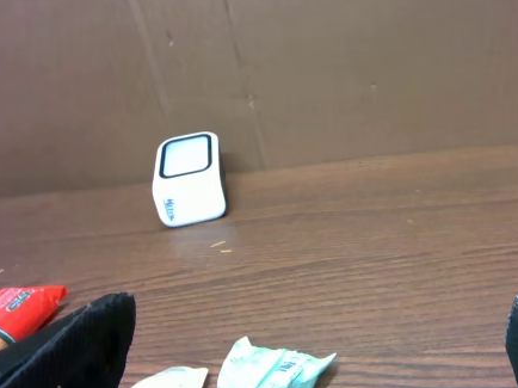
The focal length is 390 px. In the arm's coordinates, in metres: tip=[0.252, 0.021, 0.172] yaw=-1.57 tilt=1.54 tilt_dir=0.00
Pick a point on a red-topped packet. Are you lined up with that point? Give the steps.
Red-topped packet: pixel (6, 313)
Going straight down, the gripper lands: below the picture
Gap right in the picture: about -0.319 m
Gap up in the picture: about 0.192 m
Picture right, in the arm's axes = (cos(yaw), sin(yaw)) = (cos(-1.57), sin(-1.57)) = (0.001, -1.000)
Picture up, in the arm's axes = (-sin(yaw), cos(yaw)) = (1.000, 0.001)
Move = gap right * picture right + gap up * picture up = -0.319 * (0.001, -1.000) + 0.192 * (1.000, 0.001) = (0.192, 0.319) m
New position = tip + move = (0.252, 0.021) + (0.192, 0.319) = (0.444, 0.340) m
Distance to move = sqrt(0.192^2 + 0.319^2) = 0.372 m
Lined up (within 0.02 m)? 0.372 >= 0.02, so no
